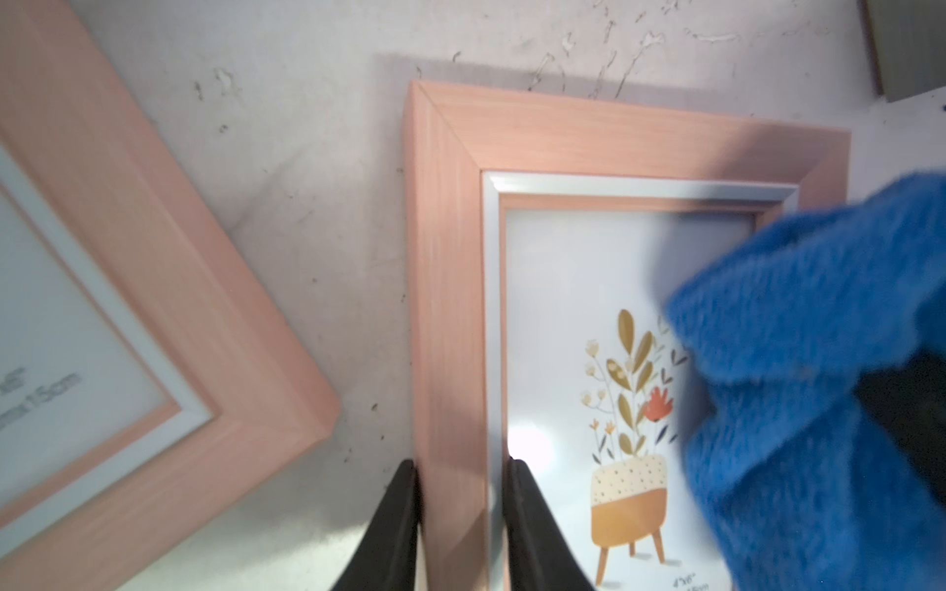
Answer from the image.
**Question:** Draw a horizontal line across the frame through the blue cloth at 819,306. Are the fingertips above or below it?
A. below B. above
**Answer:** A

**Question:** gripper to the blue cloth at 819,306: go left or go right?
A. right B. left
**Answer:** A

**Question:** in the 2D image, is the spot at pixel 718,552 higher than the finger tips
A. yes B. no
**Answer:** B

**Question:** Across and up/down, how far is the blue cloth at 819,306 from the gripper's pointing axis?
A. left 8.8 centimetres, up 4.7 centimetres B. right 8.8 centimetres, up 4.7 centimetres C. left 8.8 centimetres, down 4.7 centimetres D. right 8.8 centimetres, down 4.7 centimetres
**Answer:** B

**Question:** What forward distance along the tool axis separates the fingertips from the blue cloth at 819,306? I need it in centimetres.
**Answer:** 1.0 centimetres

